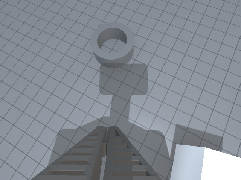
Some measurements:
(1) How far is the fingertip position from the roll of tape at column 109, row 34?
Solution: 115 millimeters
